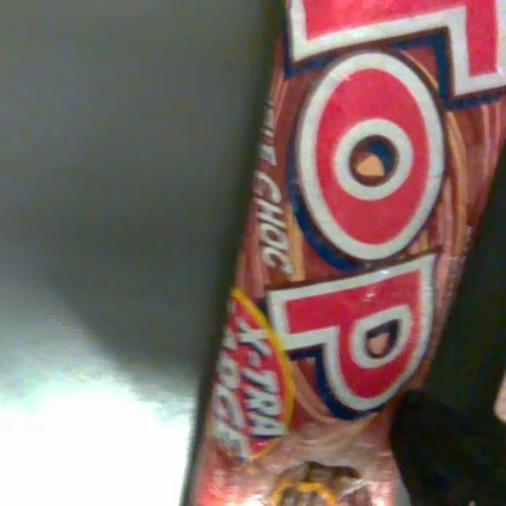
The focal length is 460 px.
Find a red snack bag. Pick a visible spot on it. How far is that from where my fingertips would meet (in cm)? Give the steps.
Where the fingertips would meet: at (182, 415), depth ≈ 9.5 cm
Red snack bag: at (401, 69), depth ≈ 7.1 cm
Forward = object depth − fingertip depth = 7.1 − 9.5 = -2.4 cm
Right of the fingertips ≈ 3.5 cm
Down from the fingertips ≈ -6.3 cm
Straight-line distance = √(forward² + right² + down²) = √((-2.4)² + 3.5² + (-6.3)²) = 7.6 cm
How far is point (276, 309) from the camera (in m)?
0.08
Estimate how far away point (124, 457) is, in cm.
10.4
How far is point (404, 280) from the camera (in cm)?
8.0
